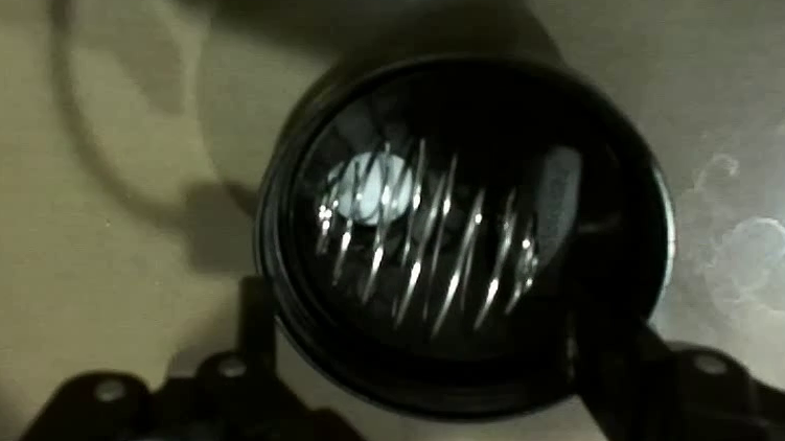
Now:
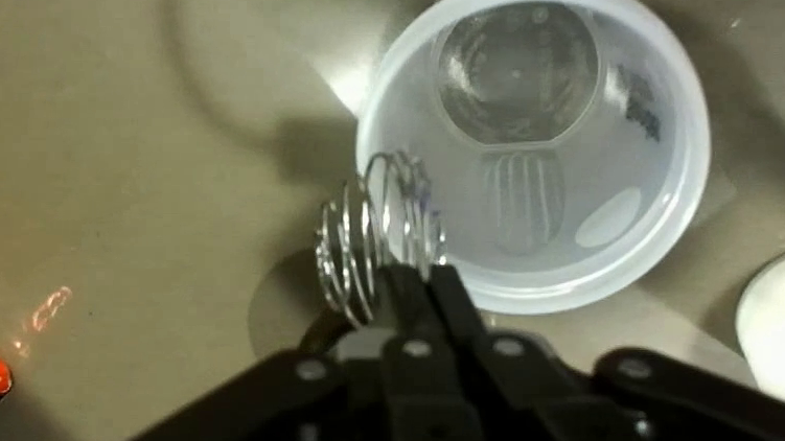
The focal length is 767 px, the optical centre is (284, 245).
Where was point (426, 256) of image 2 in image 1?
moved
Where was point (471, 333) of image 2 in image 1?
on the gripper
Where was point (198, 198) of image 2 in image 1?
out of view
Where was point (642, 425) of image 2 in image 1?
on the gripper
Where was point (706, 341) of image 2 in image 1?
out of view
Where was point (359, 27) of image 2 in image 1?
out of view
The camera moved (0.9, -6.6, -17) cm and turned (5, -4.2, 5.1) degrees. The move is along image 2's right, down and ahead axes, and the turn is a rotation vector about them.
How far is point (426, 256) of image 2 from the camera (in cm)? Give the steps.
Match in image 1: it moved, so can't triangulate
Estimated depth ≈ 19.0 cm
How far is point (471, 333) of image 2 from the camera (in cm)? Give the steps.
Match in image 1: it moves with the camera, so can't triangulate
Estimated depth ≈ 13.7 cm
